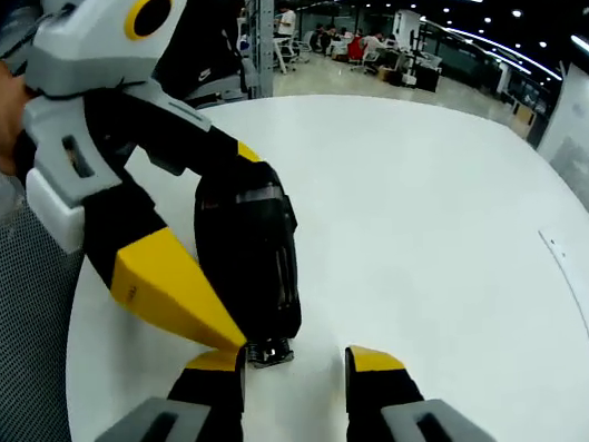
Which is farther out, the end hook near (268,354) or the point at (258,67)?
The point at (258,67).
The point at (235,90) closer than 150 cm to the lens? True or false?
True.
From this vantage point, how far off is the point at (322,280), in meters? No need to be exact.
Approximately 0.16 m.
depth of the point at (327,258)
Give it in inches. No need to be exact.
Approximately 7 in.
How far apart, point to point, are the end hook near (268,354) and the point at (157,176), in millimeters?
Approximately 252 mm.
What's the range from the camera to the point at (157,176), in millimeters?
Approximately 257 mm.
